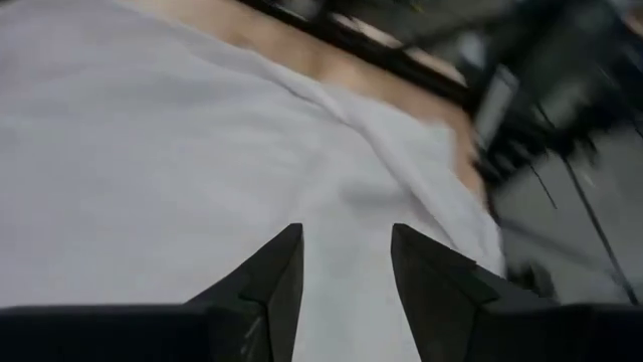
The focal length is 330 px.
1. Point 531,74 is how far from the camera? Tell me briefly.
The distance from the camera to point 531,74 is 62.3 centimetres.
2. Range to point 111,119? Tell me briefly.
The depth of point 111,119 is 35.5 centimetres.
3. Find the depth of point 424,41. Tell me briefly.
The camera's distance to point 424,41 comes out to 65.8 centimetres.
